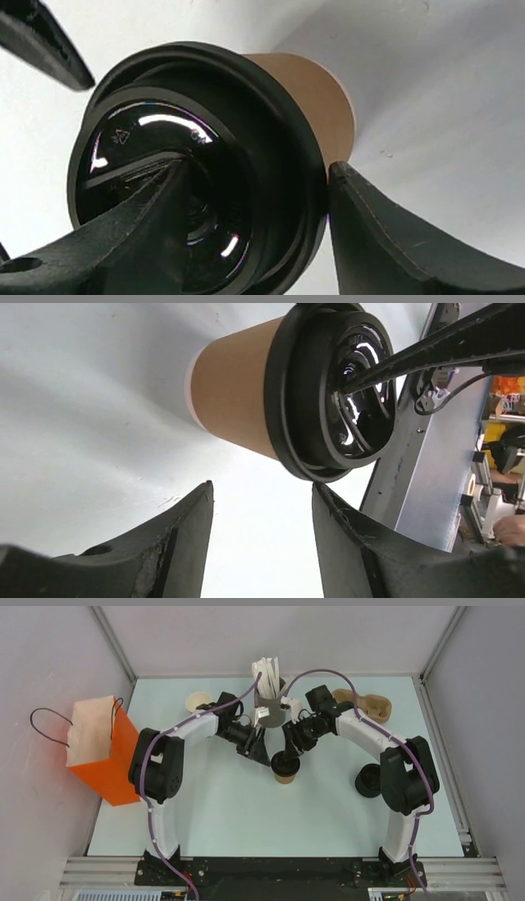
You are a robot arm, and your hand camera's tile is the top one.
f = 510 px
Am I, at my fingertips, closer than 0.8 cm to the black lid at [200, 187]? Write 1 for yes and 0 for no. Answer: 0
